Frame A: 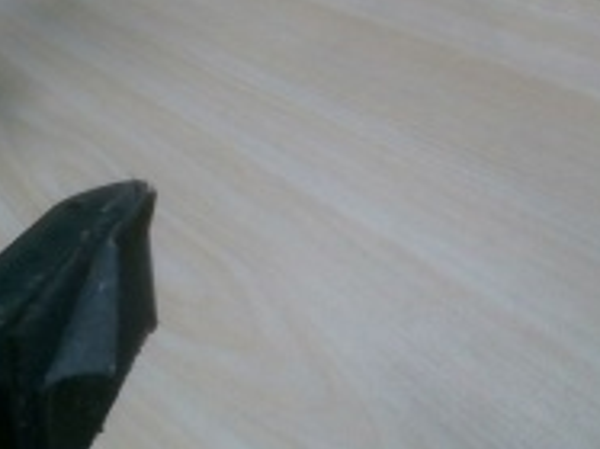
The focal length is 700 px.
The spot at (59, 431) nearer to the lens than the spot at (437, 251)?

yes

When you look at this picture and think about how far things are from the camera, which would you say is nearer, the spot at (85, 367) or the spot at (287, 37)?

the spot at (85, 367)

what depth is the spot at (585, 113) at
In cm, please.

roughly 21.1 centimeters

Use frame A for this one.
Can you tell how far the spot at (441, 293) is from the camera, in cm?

roughly 18.6 centimeters

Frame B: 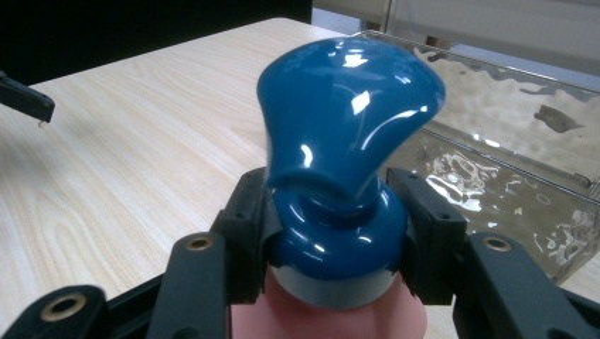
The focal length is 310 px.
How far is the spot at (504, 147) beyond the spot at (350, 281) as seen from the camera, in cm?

roughly 24.4 centimeters

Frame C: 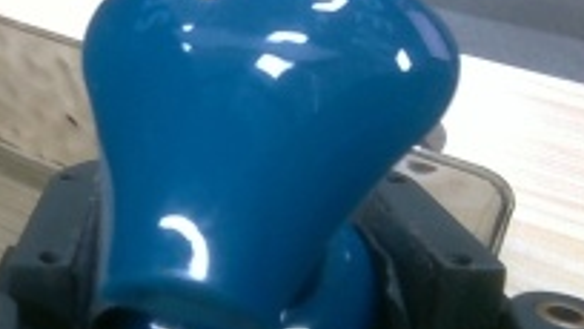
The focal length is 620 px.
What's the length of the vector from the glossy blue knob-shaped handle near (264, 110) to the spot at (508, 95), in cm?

roughly 31.8 centimeters

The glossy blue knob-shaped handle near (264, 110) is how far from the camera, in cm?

roughly 6.5 centimeters

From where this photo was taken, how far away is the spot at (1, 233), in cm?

roughly 24.7 centimeters

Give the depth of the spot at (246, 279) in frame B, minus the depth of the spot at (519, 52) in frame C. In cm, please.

-159.6 centimeters

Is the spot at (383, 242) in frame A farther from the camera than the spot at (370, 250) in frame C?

yes

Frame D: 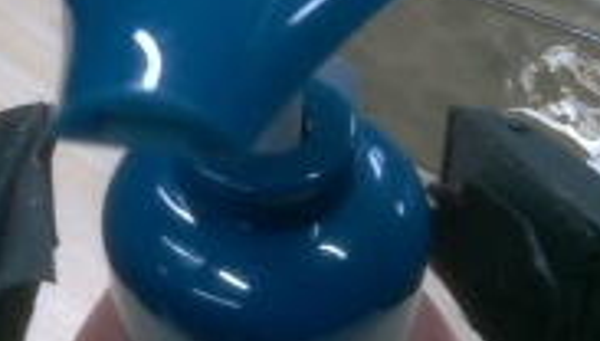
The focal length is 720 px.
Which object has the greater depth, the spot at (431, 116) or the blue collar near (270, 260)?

the spot at (431, 116)

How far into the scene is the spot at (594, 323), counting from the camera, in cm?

roughly 7.5 centimeters

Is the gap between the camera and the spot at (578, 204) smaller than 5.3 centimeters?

no

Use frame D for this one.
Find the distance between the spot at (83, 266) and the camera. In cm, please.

roughly 22.9 centimeters

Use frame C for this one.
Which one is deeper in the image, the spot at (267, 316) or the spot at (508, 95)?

the spot at (508, 95)

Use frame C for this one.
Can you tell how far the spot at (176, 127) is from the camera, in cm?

roughly 6.5 centimeters

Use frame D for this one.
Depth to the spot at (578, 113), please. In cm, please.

roughly 21.3 centimeters

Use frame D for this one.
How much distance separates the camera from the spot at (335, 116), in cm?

roughly 6.7 centimeters

